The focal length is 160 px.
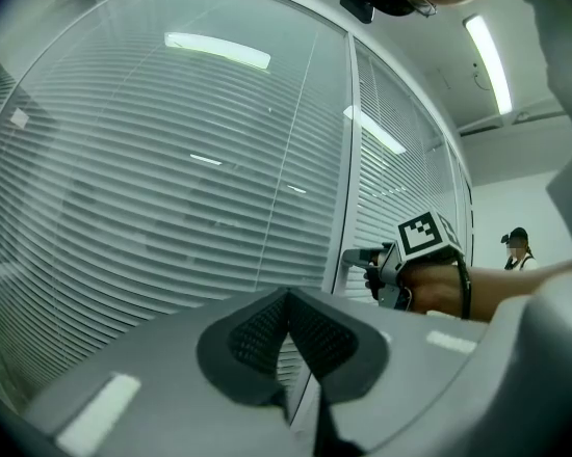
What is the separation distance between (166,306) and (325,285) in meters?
0.30

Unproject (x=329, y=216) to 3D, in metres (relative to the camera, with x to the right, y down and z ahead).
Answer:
(0.097, -0.026, 0.343)

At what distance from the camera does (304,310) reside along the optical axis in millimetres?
89

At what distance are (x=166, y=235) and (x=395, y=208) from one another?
0.60m

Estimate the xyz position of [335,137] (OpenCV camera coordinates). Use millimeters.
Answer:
(130, -239, 362)

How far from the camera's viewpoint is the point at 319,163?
0.34 m

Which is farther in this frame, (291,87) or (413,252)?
(291,87)

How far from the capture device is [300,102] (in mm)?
326

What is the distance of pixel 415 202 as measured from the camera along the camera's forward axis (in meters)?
0.51

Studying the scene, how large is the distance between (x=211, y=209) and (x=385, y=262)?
0.28m

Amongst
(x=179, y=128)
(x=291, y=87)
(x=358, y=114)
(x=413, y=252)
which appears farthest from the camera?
(x=358, y=114)

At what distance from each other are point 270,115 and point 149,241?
1.127 ft

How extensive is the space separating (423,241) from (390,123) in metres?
0.62

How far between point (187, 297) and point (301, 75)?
604 millimetres

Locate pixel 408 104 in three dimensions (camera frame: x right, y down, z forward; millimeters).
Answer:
(720, -718, 607)

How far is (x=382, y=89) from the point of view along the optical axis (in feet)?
1.67

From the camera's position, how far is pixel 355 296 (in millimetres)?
364

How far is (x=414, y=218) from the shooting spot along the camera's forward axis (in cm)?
18.4

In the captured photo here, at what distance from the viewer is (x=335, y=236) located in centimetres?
34.0

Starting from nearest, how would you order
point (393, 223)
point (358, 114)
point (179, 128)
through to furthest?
point (179, 128) < point (358, 114) < point (393, 223)

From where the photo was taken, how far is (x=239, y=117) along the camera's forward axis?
271 millimetres

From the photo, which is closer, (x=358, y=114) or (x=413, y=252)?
(x=413, y=252)

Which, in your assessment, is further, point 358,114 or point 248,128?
point 358,114
